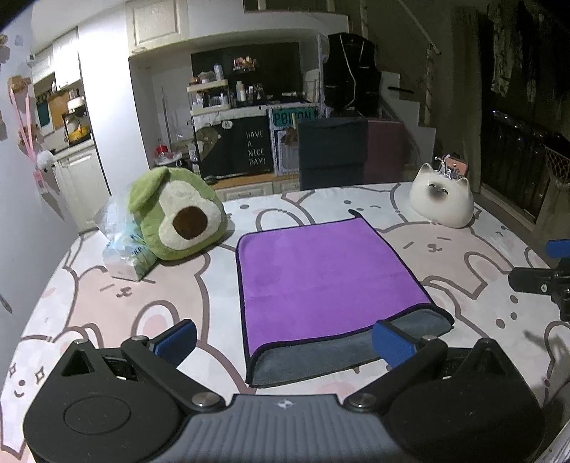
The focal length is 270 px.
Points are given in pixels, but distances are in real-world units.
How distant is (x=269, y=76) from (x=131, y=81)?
3.923ft

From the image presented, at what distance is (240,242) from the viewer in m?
0.53

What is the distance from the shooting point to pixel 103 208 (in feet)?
1.36

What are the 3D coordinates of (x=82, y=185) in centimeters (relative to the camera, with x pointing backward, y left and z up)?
(-181.3, 180.1, 66.7)

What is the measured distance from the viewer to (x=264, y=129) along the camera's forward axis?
1967 mm

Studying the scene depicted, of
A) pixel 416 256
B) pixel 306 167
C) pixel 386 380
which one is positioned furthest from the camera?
pixel 306 167

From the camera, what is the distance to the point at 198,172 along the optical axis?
7.007ft

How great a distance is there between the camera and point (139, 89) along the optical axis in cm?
157.1

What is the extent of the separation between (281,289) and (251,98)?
6.363 feet

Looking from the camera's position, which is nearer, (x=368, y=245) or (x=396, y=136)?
(x=368, y=245)

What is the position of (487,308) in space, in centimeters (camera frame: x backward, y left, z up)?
(-35.1, -34.6, -8.3)

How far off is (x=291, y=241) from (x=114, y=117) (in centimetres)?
200.8

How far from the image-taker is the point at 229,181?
2163mm

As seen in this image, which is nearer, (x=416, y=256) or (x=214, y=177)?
(x=416, y=256)

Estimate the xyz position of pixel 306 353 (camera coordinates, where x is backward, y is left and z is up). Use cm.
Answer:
(-31.3, -2.8, -11.4)

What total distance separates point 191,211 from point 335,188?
0.42 m

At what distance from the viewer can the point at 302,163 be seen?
1.26 metres

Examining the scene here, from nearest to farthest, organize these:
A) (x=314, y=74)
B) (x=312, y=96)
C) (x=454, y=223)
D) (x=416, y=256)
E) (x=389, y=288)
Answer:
(x=389, y=288), (x=416, y=256), (x=454, y=223), (x=314, y=74), (x=312, y=96)

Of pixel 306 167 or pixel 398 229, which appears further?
pixel 306 167

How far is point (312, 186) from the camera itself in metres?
1.37

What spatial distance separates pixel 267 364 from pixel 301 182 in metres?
1.17

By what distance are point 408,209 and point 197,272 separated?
51.6cm

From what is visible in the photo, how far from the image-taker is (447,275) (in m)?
0.42
